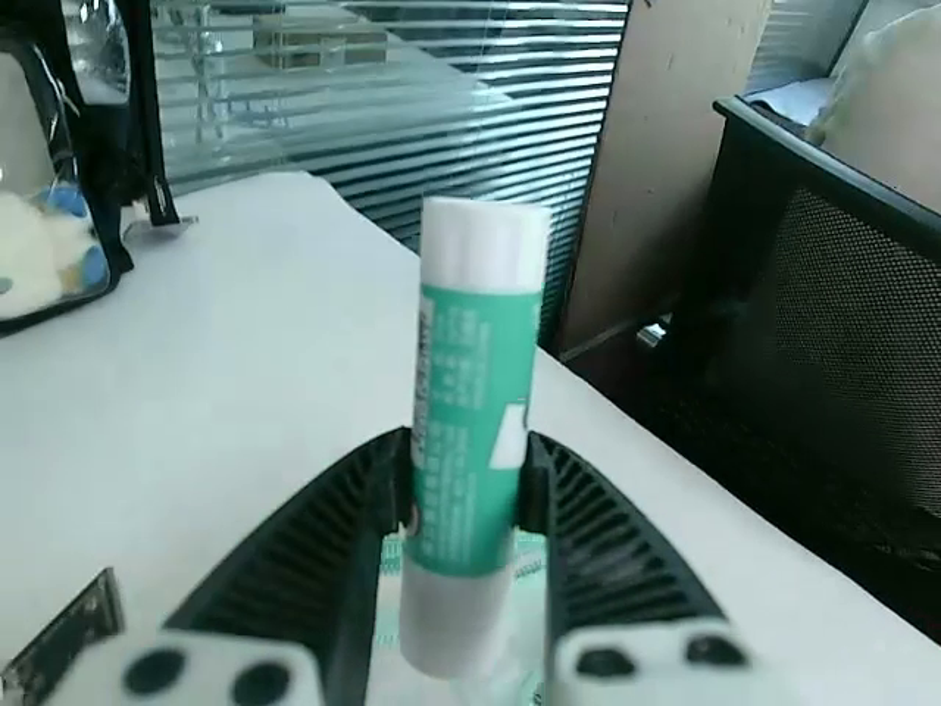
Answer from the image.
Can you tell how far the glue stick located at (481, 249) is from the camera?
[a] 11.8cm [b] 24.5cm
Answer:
[a] 11.8cm
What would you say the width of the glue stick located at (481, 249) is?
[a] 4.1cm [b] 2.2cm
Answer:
[b] 2.2cm
